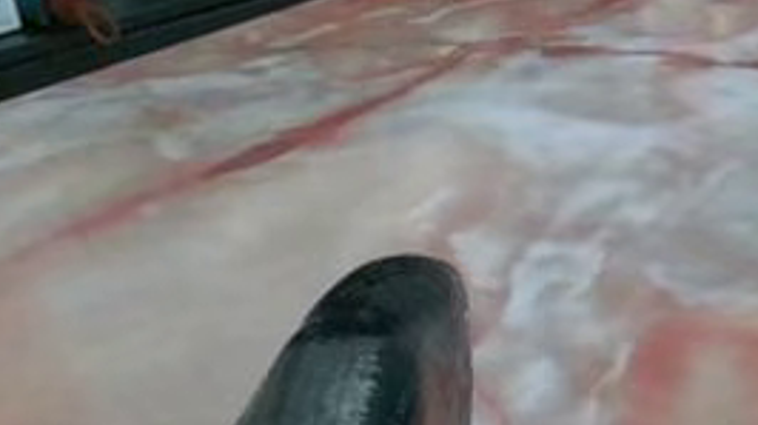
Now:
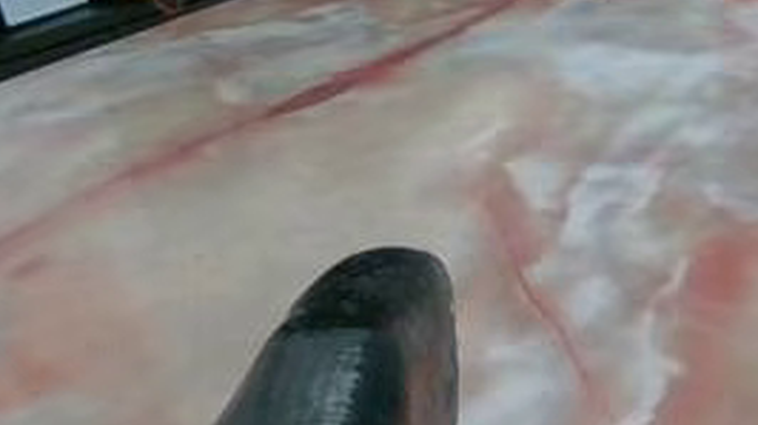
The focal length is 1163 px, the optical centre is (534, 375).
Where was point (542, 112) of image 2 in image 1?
[486, 183]
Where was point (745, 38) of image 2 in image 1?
[685, 111]
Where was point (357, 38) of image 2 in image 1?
[301, 94]
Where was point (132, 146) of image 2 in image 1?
[69, 203]
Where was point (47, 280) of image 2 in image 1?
out of view
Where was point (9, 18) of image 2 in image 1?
out of view
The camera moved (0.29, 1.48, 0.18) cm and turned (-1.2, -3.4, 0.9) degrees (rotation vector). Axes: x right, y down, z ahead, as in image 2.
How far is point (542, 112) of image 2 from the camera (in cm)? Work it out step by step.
Match in image 1: (486, 183)
Lens distortion: small
With the camera's turn undone = (486, 183) rotated by (1.2, 3.4, -0.9) degrees = (552, 158)
Disparity in y = 158 - 112 = 46 px
Pixels from centre = 158 - 375 = -217 px
Depth = (focal length × move down - pixels from centre × move ahead) / disparity = (1163 × 1.48 - (-217) × 0.18) / 46 = (1721.24 - (-39.06)) / 46 = 1760.3 / 46 = 38.3 cm
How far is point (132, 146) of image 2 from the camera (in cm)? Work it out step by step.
Match in image 1: (69, 203)
Lens distortion: small
With the camera's turn undone = (69, 203) rotated by (1.2, 3.4, -0.9) degrees = (143, 189)
Disparity in y = 189 - 146 = 43 px
Pixels from centre = 189 - 375 = -186 px
Depth = (focal length × move down - pixels from centre × move ahead) / disparity = (1163 × 1.48 - (-186) × 0.18) / 43 = (1721.24 - (-33.48)) / 43 = 1754.72 / 43 = 40.8 cm
